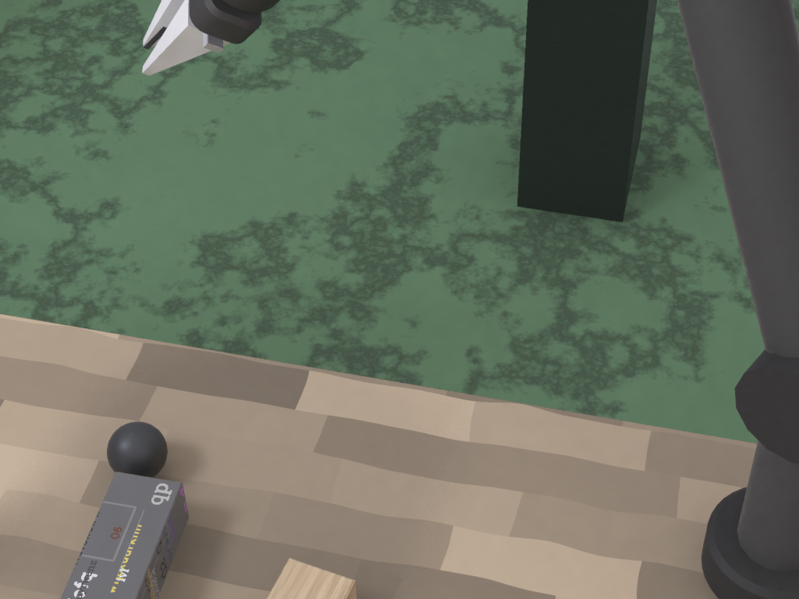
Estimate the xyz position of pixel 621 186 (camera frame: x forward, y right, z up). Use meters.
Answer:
(2.251, 0.320, 0.162)

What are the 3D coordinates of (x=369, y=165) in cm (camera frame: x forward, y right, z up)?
(240.2, -4.6, 20.6)

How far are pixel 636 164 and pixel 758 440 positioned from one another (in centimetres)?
156.6

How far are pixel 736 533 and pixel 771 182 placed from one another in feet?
0.926

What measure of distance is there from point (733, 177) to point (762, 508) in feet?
0.762

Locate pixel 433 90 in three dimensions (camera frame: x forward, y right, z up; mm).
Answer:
(2531, 55, 339)

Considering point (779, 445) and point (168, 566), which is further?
point (168, 566)

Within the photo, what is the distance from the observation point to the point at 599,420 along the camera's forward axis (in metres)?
1.074

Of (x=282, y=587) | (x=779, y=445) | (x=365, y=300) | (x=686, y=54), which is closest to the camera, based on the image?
(x=779, y=445)

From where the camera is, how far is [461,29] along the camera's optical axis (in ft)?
8.680

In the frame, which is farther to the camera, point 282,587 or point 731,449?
point 731,449

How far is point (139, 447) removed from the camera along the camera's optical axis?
101.7 cm

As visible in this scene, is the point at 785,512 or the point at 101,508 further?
the point at 101,508

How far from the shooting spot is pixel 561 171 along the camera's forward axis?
2.259m

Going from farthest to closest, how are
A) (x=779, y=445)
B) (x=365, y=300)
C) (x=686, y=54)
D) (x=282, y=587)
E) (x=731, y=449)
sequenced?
(x=686, y=54) > (x=365, y=300) > (x=731, y=449) > (x=282, y=587) > (x=779, y=445)

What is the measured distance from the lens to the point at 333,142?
2.442m

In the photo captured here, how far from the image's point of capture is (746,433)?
2021mm

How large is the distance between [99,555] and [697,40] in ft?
1.571

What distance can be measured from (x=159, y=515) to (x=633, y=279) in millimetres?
1344

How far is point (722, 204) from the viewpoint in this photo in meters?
2.328

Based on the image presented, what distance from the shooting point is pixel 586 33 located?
2079mm

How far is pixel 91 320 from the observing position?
217.9 centimetres

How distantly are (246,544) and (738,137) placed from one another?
0.431 m
